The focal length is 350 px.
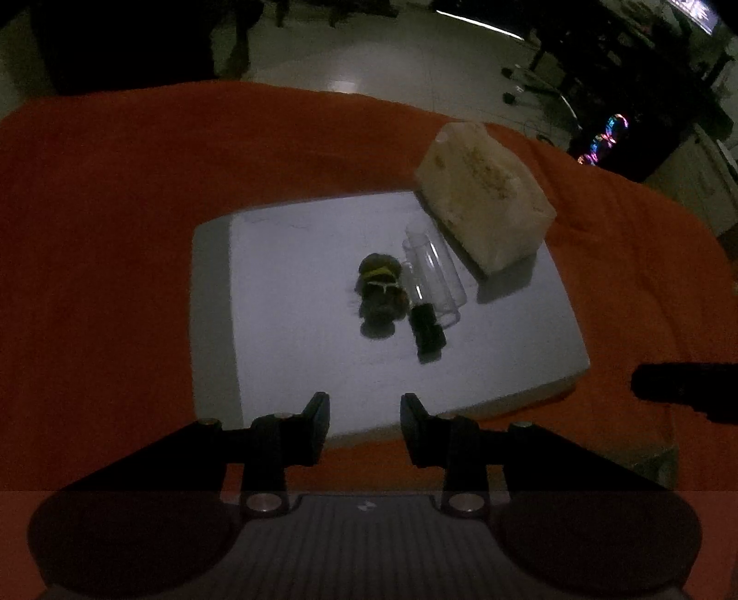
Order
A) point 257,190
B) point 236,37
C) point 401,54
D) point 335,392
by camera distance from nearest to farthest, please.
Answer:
point 335,392 < point 257,190 < point 236,37 < point 401,54

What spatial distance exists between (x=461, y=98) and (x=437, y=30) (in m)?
0.90

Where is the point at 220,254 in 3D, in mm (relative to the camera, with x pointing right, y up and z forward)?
(-148, 65, 322)

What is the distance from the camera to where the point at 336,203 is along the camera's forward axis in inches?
14.06

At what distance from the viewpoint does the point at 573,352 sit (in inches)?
12.50

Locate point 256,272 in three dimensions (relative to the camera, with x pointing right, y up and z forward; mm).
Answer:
(-107, 45, 318)

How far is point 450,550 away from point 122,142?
0.57 m

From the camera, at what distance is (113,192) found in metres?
0.33

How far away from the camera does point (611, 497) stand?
0.167 ft

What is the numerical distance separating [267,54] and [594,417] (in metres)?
1.87

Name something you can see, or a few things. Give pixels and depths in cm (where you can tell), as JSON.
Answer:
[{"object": "orange cloth", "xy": [102, 259], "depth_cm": 30.1}, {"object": "small dark figurine", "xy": [381, 289], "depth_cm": 29.8}, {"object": "black cap", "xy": [427, 331], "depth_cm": 29.9}, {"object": "beige tissue pack", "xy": [485, 208], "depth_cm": 29.4}, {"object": "white box", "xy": [664, 453]}, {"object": "white flat lid", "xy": [295, 323], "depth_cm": 30.4}]

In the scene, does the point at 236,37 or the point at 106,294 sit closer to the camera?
the point at 106,294

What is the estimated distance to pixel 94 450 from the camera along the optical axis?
0.769ft

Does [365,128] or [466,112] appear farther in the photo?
[466,112]

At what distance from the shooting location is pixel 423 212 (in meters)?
0.36

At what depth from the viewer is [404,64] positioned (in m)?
1.34

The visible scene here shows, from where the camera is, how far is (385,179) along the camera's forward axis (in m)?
0.39

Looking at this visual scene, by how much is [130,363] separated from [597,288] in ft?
1.84
